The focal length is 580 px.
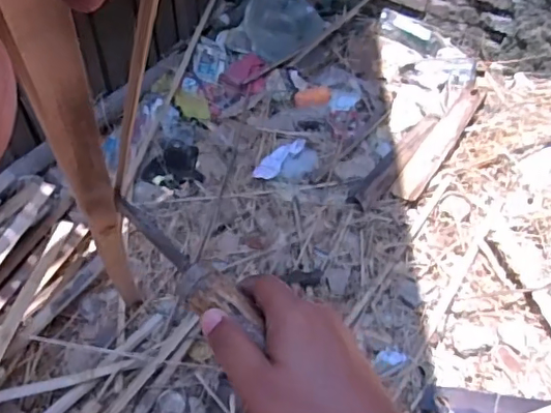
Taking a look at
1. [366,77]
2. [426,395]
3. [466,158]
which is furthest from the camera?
[366,77]

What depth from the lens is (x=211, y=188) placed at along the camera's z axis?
1.125m

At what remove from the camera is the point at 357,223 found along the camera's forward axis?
3.471 feet

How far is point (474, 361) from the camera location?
89.1 centimetres

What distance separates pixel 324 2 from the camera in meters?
1.541

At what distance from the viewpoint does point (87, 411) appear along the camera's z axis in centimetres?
83.1

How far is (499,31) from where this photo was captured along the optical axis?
4.502ft

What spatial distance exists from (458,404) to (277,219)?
447mm

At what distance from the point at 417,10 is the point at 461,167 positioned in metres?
0.508

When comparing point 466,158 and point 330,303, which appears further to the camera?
point 466,158

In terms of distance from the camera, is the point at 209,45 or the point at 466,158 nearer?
the point at 466,158

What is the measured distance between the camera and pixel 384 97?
1.324 metres

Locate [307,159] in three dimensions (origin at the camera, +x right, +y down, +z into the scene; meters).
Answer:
(0.064, -0.093, 1.156)

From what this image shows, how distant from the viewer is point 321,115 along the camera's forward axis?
50.14 inches

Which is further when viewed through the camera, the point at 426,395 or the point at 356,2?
the point at 356,2

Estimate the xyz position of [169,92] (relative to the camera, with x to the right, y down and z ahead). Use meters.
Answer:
(-0.231, -0.250, 1.288)

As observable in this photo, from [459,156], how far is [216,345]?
0.937m

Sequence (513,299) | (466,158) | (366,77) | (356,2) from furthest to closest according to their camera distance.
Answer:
(356,2), (366,77), (466,158), (513,299)

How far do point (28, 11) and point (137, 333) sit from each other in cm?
78.2

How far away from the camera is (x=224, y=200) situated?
3.627 ft

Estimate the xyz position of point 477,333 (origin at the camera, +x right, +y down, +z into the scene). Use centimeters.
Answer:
(32.6, 20.5, 91.9)

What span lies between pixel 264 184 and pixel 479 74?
2.065 feet

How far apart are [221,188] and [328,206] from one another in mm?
211
